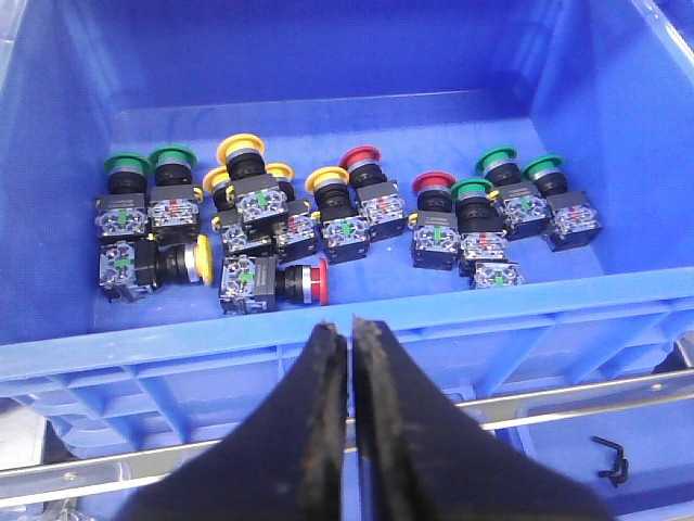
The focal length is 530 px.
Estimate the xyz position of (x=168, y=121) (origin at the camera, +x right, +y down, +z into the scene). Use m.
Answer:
(-0.166, -0.107, 0.496)

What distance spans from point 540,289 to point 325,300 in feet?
0.582

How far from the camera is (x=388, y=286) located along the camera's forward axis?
1.377 feet

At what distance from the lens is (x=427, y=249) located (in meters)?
0.409

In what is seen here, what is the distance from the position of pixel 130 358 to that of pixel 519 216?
0.318 metres

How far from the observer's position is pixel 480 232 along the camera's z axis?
417 millimetres

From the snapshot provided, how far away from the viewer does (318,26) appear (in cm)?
45.6

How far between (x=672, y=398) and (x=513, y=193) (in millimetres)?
185

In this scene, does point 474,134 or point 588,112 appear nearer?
point 588,112

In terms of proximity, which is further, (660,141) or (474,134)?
(474,134)

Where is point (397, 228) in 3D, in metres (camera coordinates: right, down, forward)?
(0.041, -0.006, 0.436)

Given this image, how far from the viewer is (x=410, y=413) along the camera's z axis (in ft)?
0.238

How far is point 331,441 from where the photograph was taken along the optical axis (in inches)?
3.24

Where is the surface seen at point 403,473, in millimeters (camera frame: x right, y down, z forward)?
(7, 28, 63)

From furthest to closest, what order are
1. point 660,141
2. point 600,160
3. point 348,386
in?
1. point 600,160
2. point 660,141
3. point 348,386

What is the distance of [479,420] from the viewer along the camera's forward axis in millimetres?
358

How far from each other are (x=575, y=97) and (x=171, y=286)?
1.191ft

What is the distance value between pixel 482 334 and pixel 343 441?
19.1 centimetres

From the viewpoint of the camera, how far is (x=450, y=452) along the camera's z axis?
6.3cm

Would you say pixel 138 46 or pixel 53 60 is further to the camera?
pixel 138 46

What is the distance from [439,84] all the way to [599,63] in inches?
6.15

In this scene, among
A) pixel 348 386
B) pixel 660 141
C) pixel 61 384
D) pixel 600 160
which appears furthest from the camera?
pixel 600 160

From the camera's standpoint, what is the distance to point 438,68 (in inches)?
20.37
